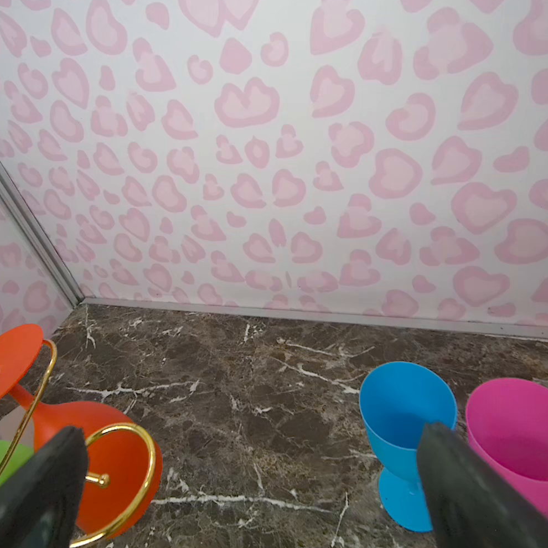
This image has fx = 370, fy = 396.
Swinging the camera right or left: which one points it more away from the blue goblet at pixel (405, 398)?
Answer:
left
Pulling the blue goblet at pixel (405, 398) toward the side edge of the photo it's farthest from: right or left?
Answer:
left
